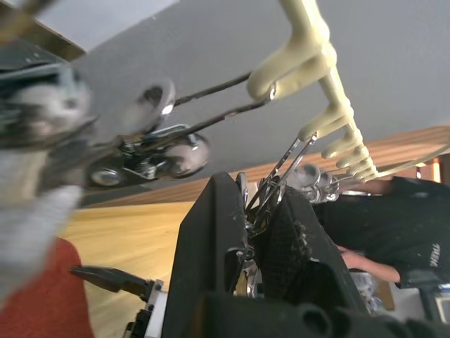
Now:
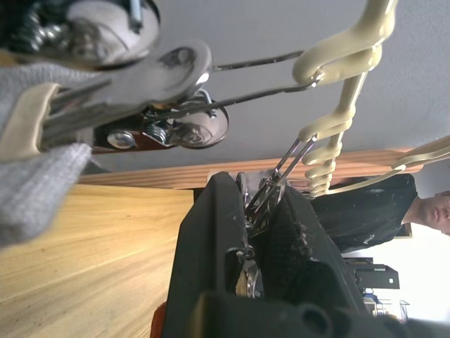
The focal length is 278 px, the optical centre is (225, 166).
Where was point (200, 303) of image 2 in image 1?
on the gripper
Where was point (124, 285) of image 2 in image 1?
hidden
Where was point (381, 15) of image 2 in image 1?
moved
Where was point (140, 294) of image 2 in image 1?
hidden
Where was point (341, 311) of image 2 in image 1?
on the gripper
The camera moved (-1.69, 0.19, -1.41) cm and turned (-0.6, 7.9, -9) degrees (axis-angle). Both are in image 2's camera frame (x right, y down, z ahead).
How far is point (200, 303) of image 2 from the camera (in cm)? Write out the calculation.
Same point in image 1: it moves with the camera, so can't triangulate
Depth by eye ~ 5.0 cm
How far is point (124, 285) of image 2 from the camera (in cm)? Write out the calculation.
Same point in image 1: hidden, so can't triangulate
Depth by eye ~ 34.7 cm
